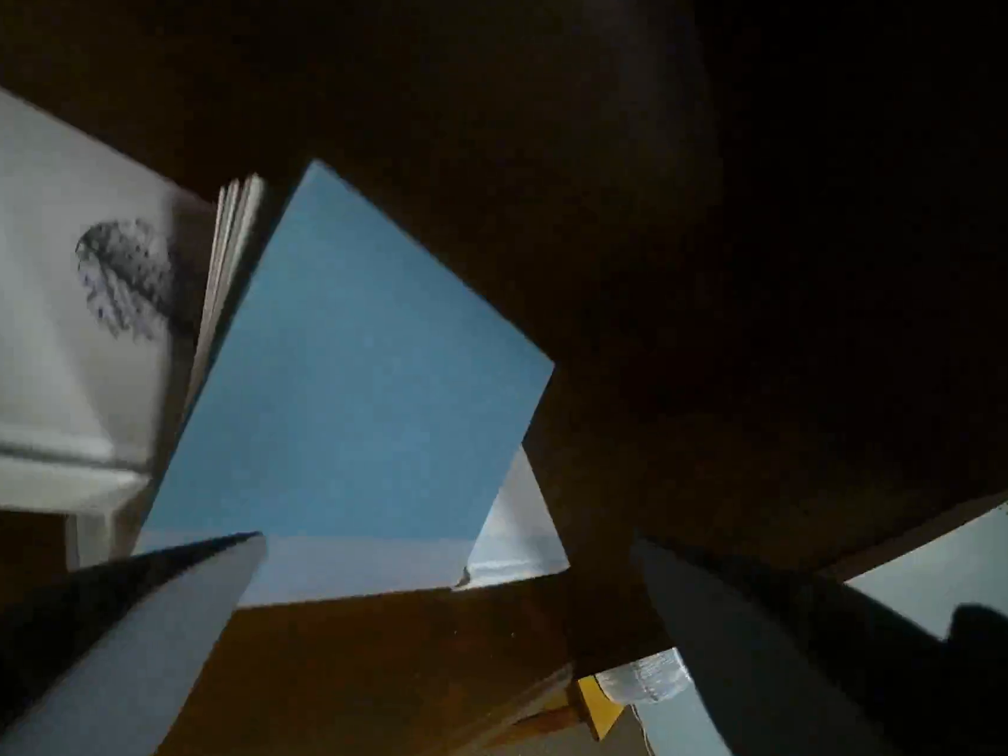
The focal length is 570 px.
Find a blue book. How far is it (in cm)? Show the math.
Pixel: (367, 399)
Edge pixels: (275, 602), (431, 256)
Apparent size = √((431 - 275)² + (602 - 256)²) = 380 px
Physical size ≈ 16.2 cm
Distance = focal length × physical size / apparent size = 570 × 16.2 / 380 = 24.3 cm
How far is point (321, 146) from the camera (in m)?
0.278
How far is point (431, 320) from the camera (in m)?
0.252
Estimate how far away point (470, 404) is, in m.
0.307
